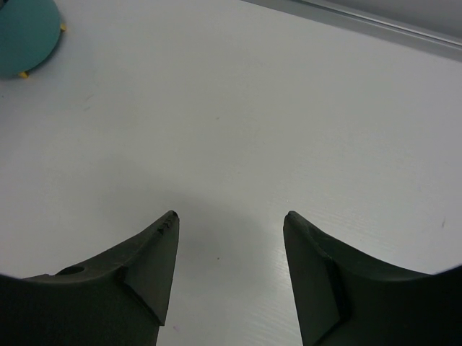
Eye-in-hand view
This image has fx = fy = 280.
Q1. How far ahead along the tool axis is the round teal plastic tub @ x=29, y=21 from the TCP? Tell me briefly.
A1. Close to 283 mm.

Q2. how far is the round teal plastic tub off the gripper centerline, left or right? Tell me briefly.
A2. It's 242 mm to the left.

